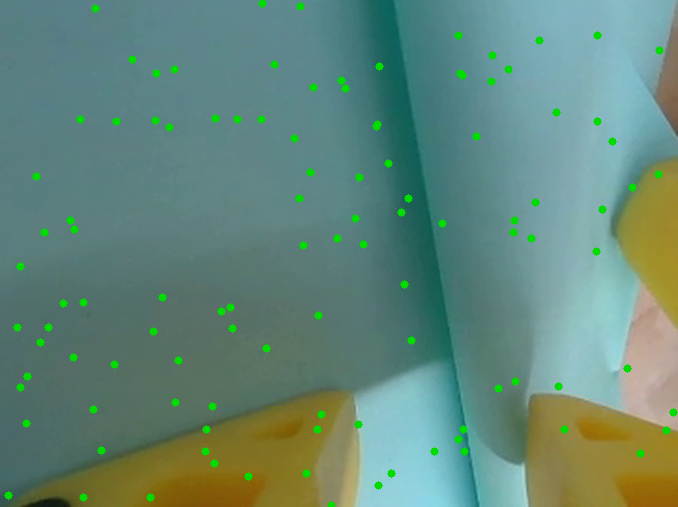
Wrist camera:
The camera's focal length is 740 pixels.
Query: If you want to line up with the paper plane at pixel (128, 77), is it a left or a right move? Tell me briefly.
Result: Looks like left.
